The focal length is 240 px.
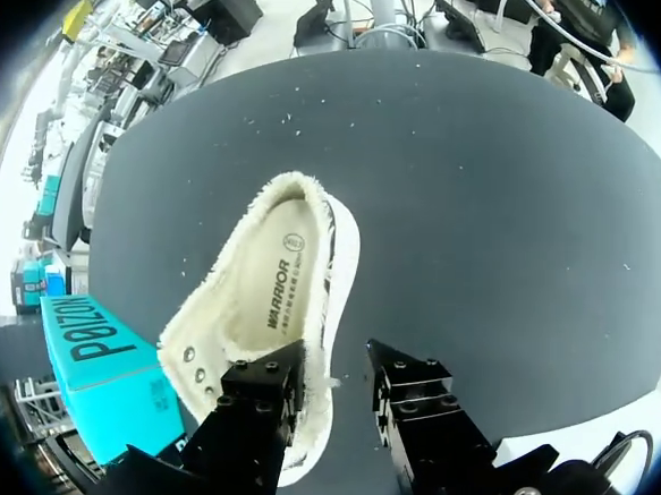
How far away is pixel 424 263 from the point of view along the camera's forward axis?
16.1 cm

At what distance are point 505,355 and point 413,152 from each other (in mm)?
175

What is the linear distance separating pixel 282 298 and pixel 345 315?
5.0 cm

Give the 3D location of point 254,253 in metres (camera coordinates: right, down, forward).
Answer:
(-0.050, 0.003, 0.152)

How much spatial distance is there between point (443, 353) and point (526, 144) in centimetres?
19.1

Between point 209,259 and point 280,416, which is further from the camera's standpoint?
point 209,259

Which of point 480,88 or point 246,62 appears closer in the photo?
point 480,88

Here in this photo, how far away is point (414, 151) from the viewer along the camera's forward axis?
17.0 centimetres

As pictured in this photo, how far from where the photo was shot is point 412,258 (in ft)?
0.538

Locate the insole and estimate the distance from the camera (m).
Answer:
[274, 279], 0.154 m

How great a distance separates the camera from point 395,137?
0.574 feet

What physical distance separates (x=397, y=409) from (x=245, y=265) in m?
0.121

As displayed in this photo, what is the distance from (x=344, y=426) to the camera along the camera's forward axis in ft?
0.542

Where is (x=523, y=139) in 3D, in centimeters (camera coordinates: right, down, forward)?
(16.6, -9.7, 14.2)

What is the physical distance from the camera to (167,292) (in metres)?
0.234

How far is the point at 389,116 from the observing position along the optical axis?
0.584 feet

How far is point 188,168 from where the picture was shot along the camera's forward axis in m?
0.241

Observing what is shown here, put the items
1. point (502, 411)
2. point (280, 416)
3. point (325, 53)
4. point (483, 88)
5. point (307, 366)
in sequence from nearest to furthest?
1. point (280, 416)
2. point (307, 366)
3. point (502, 411)
4. point (483, 88)
5. point (325, 53)
